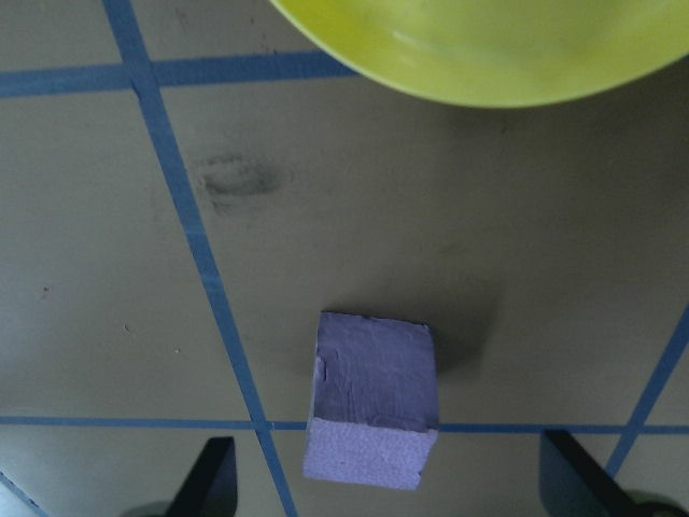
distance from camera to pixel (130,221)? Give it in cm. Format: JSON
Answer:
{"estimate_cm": 23.1}
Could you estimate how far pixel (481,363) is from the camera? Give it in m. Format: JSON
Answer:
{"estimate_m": 0.279}
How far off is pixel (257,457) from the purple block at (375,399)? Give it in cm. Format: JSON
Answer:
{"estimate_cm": 18.3}
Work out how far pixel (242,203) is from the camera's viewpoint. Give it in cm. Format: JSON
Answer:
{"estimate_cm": 22.0}
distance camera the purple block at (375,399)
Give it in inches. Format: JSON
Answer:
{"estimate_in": 8.8}
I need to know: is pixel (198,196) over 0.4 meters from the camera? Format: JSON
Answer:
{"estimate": false}
